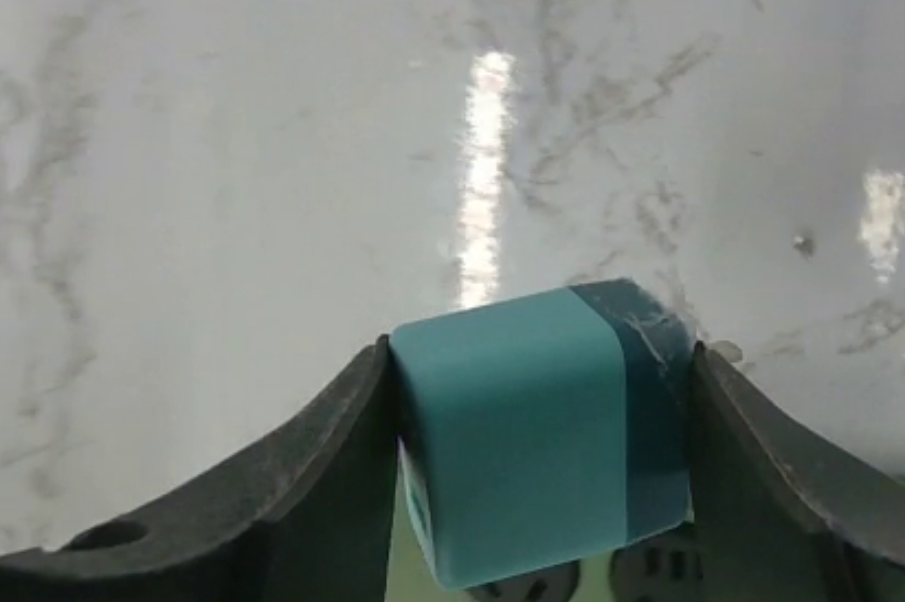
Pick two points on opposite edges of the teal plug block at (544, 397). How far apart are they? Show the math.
True size ~ 4.2 cm
Edges: (521, 299), (581, 556)
Size in pixels = sqrt((581 - 521)**2 + (556 - 299)**2) = 264 px
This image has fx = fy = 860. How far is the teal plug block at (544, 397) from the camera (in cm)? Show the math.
Distance from the camera = focal length * true size / size in pixels = 860 * 4.2 / 264 = 13.7 cm
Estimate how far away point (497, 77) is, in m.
0.232
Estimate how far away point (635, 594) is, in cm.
22.6
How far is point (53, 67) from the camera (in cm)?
27.0
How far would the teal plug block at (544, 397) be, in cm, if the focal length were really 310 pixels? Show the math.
Distance from the camera = focal length * true size / size in pixels = 310 * 4.2 / 264 = 4.9 cm
